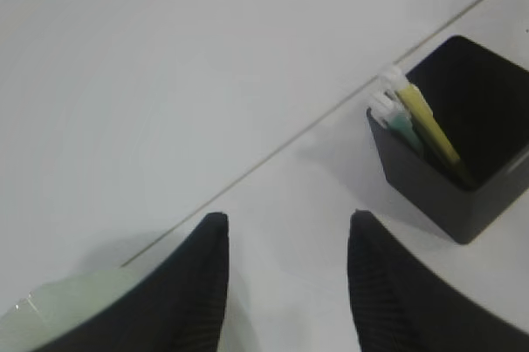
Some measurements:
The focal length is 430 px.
[INFO] in-plane offset from the tool axis to the pale green plate at x=60, y=315: Left: 16 cm, down: 16 cm
[INFO] the pale green plate at x=60, y=315 depth along approach from the jaw tips: 14 cm
